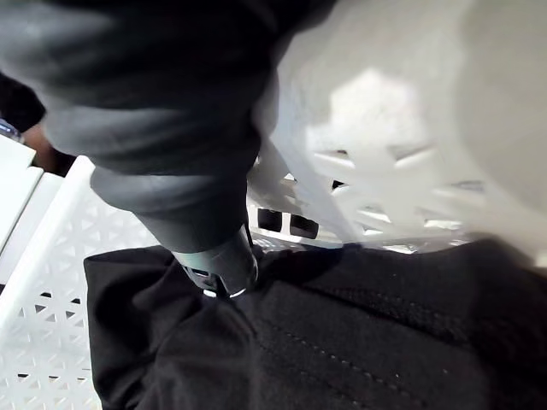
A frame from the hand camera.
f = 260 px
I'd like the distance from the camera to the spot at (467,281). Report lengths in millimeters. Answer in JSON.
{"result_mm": 85}
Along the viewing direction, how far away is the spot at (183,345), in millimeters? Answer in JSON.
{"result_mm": 124}
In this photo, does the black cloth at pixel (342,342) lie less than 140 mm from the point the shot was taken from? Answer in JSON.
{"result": true}
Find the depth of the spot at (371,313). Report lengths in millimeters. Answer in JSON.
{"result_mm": 87}
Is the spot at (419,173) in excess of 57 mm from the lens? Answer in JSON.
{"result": true}
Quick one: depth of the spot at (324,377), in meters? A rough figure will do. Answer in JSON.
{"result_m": 0.08}
